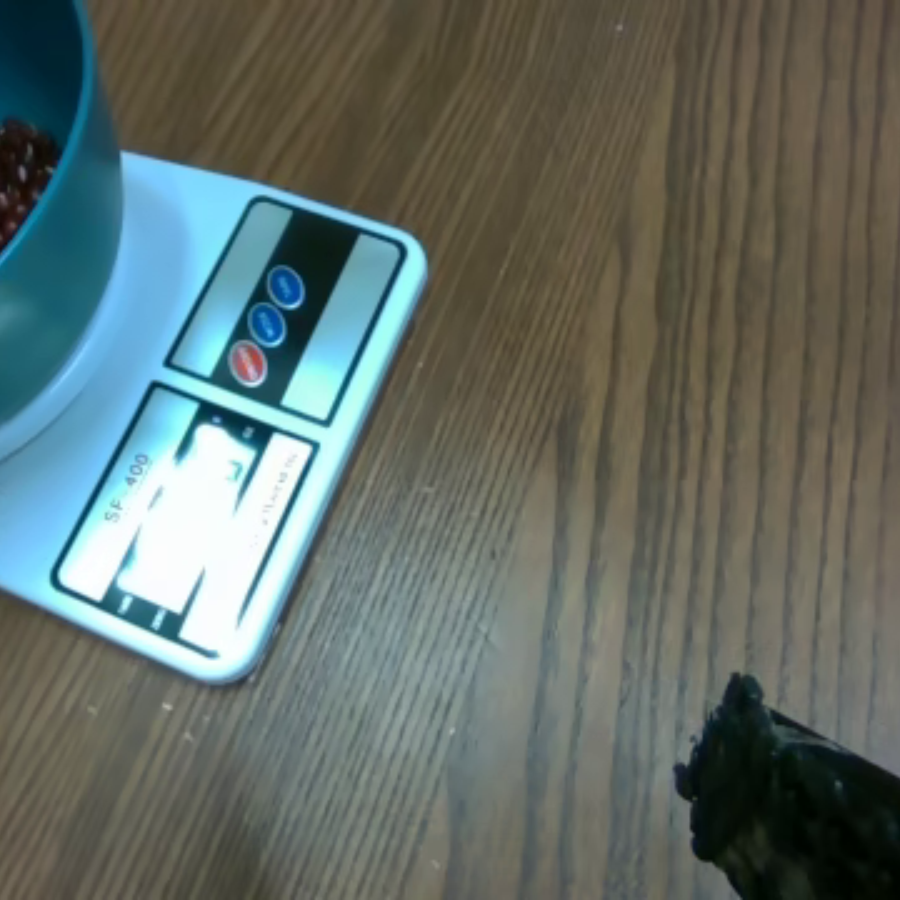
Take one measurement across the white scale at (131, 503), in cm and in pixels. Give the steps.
Physical span ≈ 15.0 cm
Edge pixels: (14, 593), (208, 173)
Span in pixels = sqrt((208 - 14)^2 + (593 - 173)^2) = 463 px
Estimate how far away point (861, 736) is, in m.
0.200
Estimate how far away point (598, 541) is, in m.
0.229
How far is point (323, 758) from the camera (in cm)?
21.8
